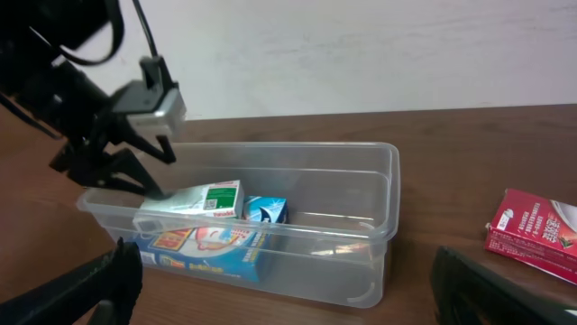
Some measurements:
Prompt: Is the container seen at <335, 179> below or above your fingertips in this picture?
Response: Above

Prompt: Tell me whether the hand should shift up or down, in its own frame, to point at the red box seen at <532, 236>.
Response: Down

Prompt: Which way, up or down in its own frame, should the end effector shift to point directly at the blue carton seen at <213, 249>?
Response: Down

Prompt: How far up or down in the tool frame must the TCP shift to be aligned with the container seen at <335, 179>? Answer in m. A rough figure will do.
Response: Down 0.09 m

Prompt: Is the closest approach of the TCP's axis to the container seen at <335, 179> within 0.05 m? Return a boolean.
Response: False

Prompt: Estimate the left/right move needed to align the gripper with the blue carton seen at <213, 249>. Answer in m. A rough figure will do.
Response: Left 0.07 m

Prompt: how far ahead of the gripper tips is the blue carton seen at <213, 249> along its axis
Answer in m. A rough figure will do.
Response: Roughly 0.15 m

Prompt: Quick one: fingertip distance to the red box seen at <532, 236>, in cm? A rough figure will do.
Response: Roughly 26 cm

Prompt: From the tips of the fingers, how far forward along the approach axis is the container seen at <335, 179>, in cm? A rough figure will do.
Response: Roughly 22 cm

